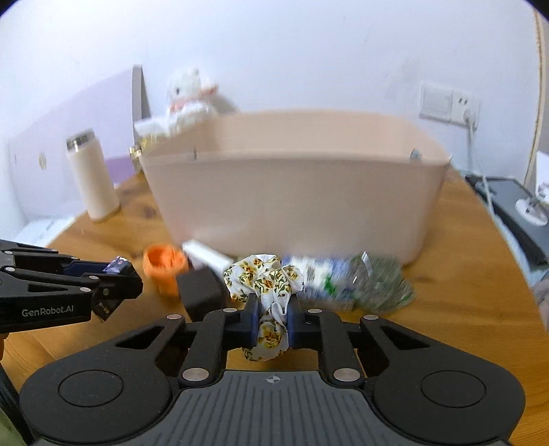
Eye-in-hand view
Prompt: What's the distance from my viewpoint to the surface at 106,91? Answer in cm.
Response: Roughly 59.5 centimeters.

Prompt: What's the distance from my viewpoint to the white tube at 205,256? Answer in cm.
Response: Roughly 22.7 centimeters.

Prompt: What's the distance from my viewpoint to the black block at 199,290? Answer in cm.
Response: Roughly 19.4 centimeters.

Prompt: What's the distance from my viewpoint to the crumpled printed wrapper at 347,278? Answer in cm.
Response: Roughly 20.4 centimeters.

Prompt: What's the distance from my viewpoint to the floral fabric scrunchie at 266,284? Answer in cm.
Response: Roughly 13.0 centimeters.

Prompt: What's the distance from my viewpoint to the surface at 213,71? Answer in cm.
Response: Roughly 56.6 centimeters.

